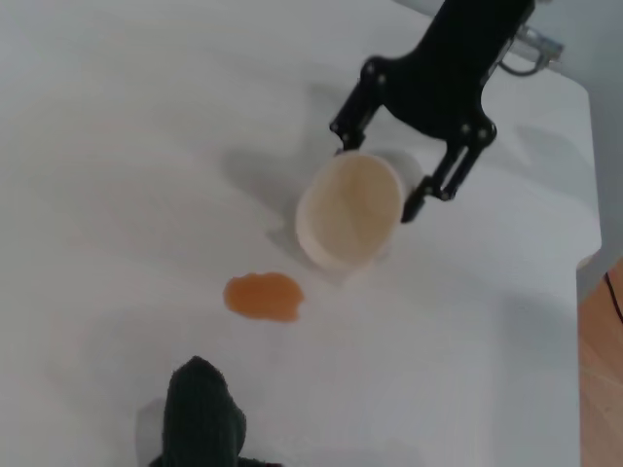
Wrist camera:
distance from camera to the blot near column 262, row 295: 0.35 m
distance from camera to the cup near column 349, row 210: 0.39 m
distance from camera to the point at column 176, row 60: 0.53 m
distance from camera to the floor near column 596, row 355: 1.60 m
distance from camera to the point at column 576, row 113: 0.73 m
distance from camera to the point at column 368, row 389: 0.32 m
